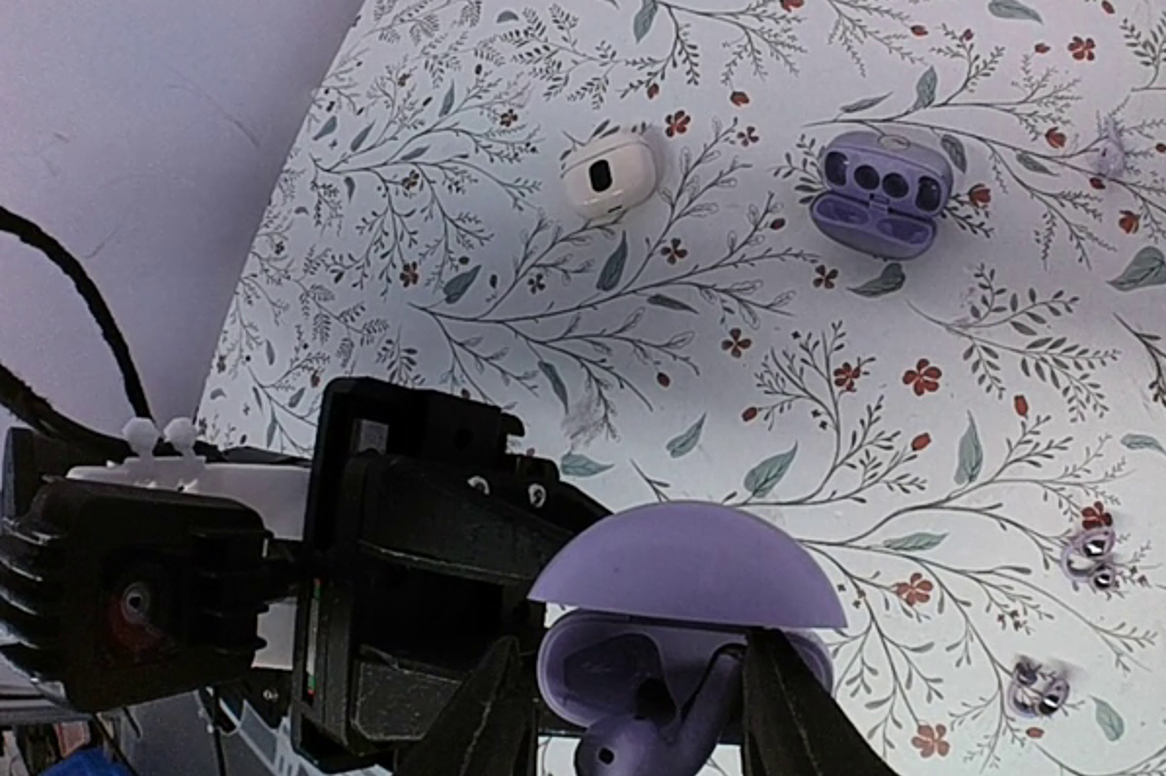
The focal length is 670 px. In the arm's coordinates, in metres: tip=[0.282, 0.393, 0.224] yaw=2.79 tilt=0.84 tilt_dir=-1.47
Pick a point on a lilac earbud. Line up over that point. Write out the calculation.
Lilac earbud: at (648, 751)
Spot straight below the gripper: (647, 657)
Gap right in the picture ≈ 0.000 m
Gap up in the picture ≈ -0.016 m
Picture right, in the arm's axes = (cos(yaw), sin(yaw)) = (cos(2.79), sin(2.79)) = (-0.939, 0.344)
Picture up, in the arm's axes = (-sin(yaw), cos(yaw)) = (-0.344, -0.939)
Move = gap right * picture right + gap up * picture up = 0.000 * (-0.939, 0.344) + (-0.016) * (-0.344, -0.939) = (0.006, 0.015) m
Target = tip + move = (0.282, 0.393) + (0.006, 0.015) = (0.288, 0.408) m
Distance to move = sqrt(0.006^2 + 0.015^2) = 0.016 m
Lined up already (within 0.02 m)? 0.016 < 0.02, so yes
